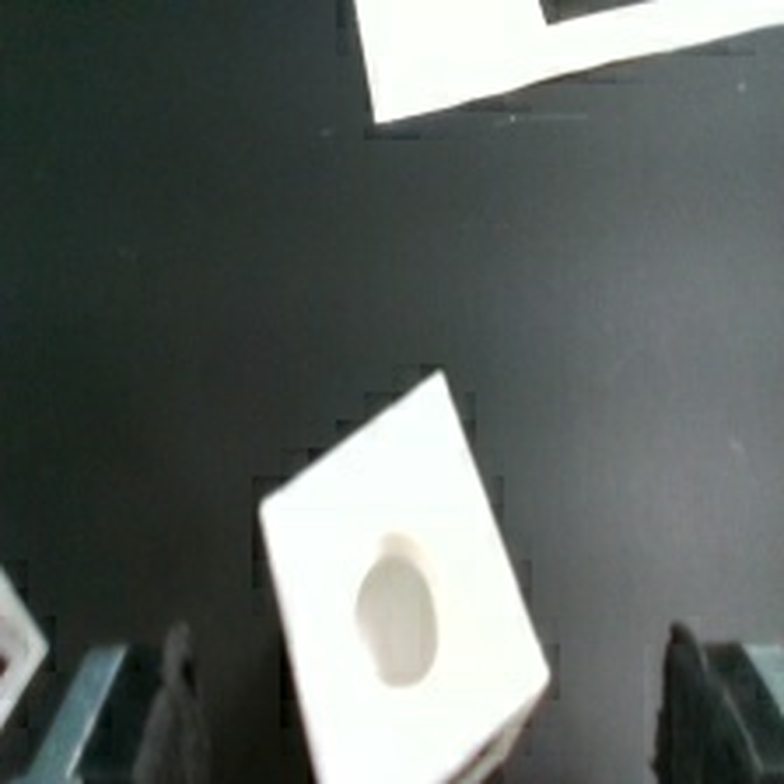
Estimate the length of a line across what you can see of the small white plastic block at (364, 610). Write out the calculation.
Physical size ≈ 3.1 cm
Opposite edges: (287, 638), (505, 560)
Apparent size = √((505 − 287)² + (638 − 560)²) = 232 px
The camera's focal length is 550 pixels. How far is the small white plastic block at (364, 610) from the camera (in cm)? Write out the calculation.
Depth = focal length × physical size ÷ apparent size = 550 × 3.1 ÷ 232 = 7.3 cm
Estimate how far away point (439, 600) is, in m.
0.077
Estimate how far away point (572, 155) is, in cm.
14.4
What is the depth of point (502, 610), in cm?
7.7
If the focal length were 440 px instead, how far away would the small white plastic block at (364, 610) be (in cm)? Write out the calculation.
Depth = focal length × physical size ÷ apparent size = 440 × 3.1 ÷ 232 = 5.9 cm
